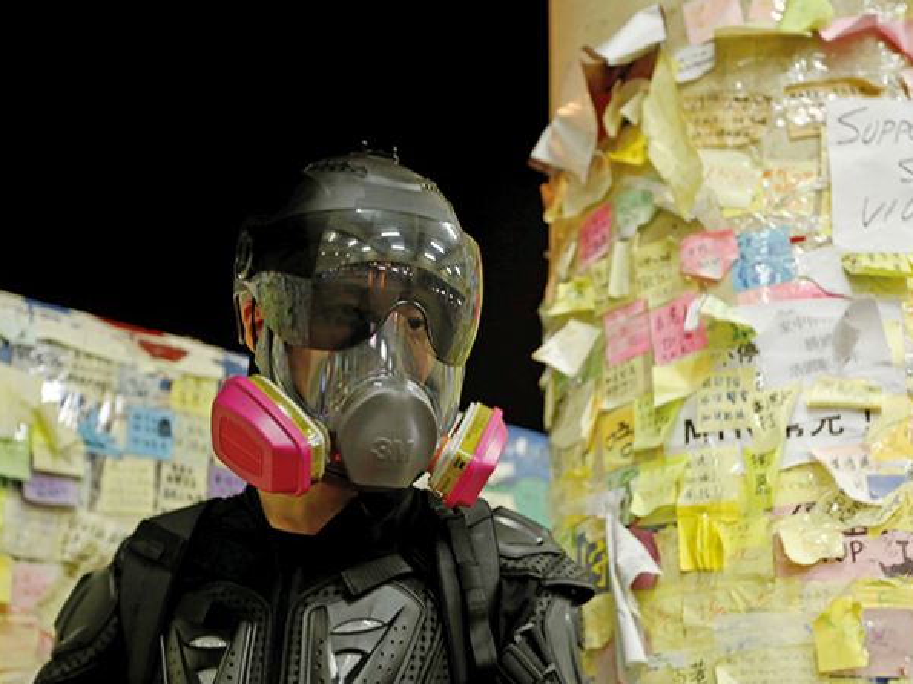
- the yellow sticky note @ (671, 137) max extent: 0.7 ft
- the armored shoulder pad @ (82, 629) vs the pink sticky note @ (889, 31) farther: The pink sticky note
- shallower of the clear visor @ (365, 279) and the yellow sticky note @ (671, 137): The clear visor
